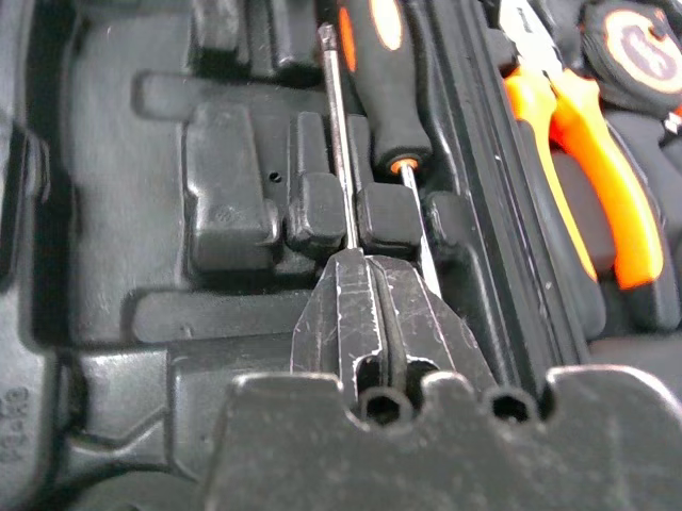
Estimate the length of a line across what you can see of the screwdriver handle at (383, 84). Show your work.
Physical span ≈ 2.1 cm
Edge pixels: (356, 89), (416, 79)
Apparent span = √((416 − 356)² + (89 − 79)²) = 61 px
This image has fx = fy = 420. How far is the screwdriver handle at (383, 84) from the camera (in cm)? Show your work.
Depth = focal length × physical span ÷ apparent span = 420 × 2.1 ÷ 61 = 14.5 cm
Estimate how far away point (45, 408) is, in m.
0.09
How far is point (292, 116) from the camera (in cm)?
13.6
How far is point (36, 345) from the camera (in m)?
0.09
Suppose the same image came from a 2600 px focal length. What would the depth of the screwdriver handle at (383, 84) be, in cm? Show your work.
Depth = focal length × physical span ÷ apparent span = 2600 × 2.1 ÷ 61 = 89.5 cm
